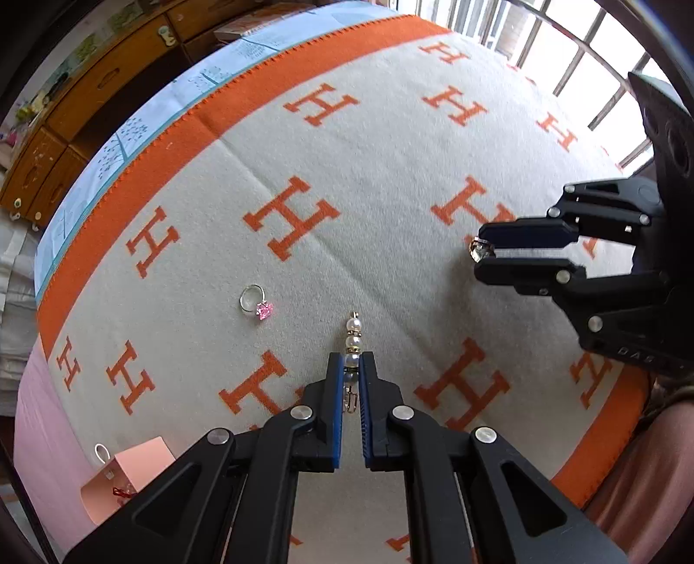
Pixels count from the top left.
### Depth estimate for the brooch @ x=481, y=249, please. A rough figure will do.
138 mm.

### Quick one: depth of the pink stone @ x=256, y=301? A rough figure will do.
150 mm.

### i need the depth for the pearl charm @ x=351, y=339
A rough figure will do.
136 mm.

